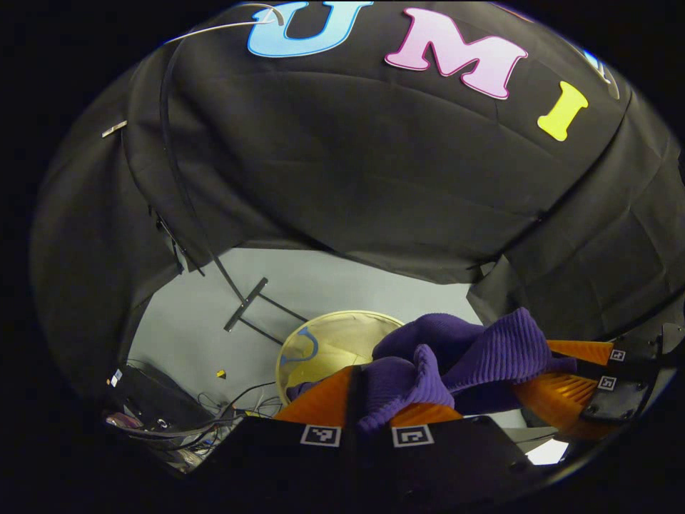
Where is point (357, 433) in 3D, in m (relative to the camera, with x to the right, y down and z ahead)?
(0.004, 0.091, 0.073)

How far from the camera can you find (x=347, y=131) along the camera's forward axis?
514 mm

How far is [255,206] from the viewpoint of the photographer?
0.790 metres

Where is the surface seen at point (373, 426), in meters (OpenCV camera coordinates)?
(0.011, 0.088, 0.076)

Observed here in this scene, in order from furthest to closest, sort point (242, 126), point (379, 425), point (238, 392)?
point (238, 392), point (242, 126), point (379, 425)

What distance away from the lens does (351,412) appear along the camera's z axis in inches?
3.38

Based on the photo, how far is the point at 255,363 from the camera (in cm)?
69.9

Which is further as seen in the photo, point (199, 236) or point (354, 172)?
point (199, 236)

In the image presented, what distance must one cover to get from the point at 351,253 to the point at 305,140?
544mm

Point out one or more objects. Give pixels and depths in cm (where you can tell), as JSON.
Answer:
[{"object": "grey floor", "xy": [340, 282], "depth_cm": 90.9}, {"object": "purple ribbed knit garment", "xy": [464, 353]}, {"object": "round pale yellow laundry hamper", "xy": [329, 343]}]

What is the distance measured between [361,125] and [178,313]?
1.166 metres

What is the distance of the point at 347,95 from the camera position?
0.425 meters

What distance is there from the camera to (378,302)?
0.852 metres

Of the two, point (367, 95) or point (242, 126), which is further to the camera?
point (242, 126)

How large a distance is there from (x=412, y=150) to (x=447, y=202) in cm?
22.3

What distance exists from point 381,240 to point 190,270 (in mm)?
1017

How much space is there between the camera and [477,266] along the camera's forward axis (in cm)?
87.5

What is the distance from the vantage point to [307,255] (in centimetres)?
99.3
